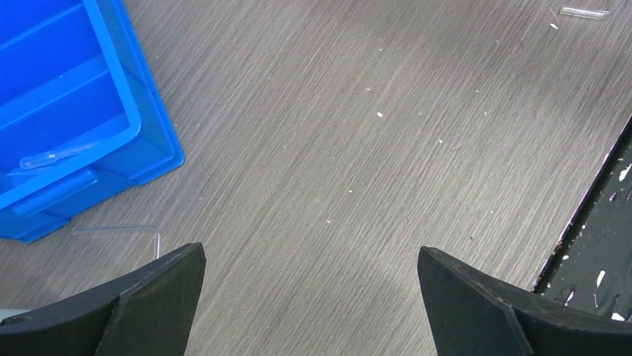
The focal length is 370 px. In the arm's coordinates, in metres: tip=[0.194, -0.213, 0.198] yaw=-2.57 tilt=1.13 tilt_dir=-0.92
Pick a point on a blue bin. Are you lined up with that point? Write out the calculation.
Blue bin: at (76, 64)
Where the gripper would land, going straight down: (343, 279)
Error right in the image ≈ -0.292 m
Error up in the image ≈ 0.233 m
Image right, in the arm's axes = (cos(yaw), sin(yaw)) = (cos(-2.57), sin(-2.57)) = (-0.841, -0.541)
Image up, in the arm's axes = (-sin(yaw), cos(yaw)) = (0.541, -0.841)
Move = error right × image right + error up × image up = -0.292 × (-0.841, -0.541) + 0.233 × (0.541, -0.841) = (0.372, -0.038) m
Goal = tip + move = (0.194, -0.213) + (0.372, -0.038) = (0.566, -0.251) m
Length of the move = √(0.372² + (-0.038)²) = 0.374 m
Lined up (within 0.02 m)? 0.374 ≥ 0.02, so no
